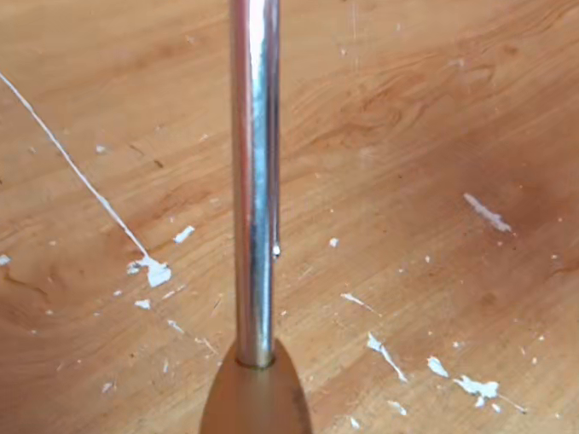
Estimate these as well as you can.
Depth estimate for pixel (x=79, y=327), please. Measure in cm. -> 20.9cm
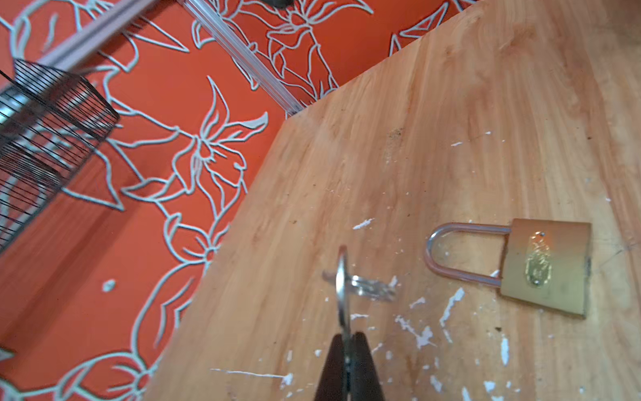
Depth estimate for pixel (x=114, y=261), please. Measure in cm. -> 54.4cm
